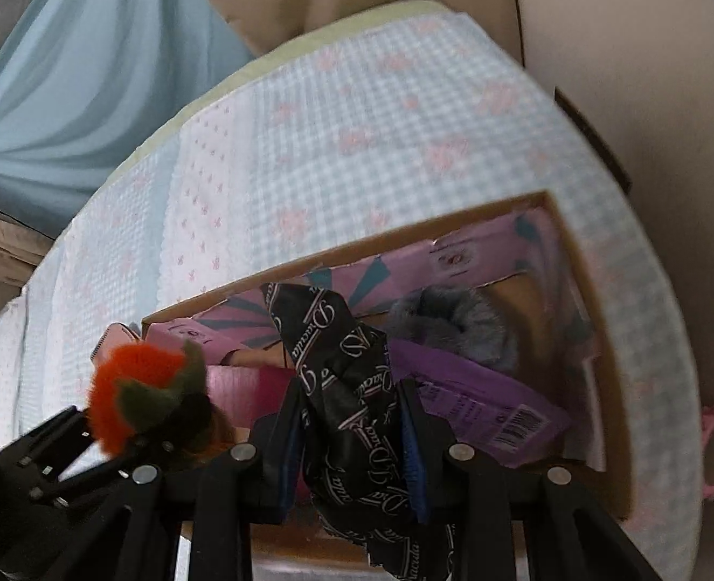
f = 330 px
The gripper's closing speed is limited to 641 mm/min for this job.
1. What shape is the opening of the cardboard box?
Roughly rectangular.
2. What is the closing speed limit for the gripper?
641 mm/min.
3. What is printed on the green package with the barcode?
The package with the barcode is purple, not green.
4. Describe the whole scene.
A cardboard box with a pink printed lining sits on a pale blue checked cover with pink flowers. Black gripper jaws are around a black item with white lettering, and a purple package and a fuzzy grey item are in the box. A fuzzy orange and green object is at the left, and a light blue cloth hangs in the background.
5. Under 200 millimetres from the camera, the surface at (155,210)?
No
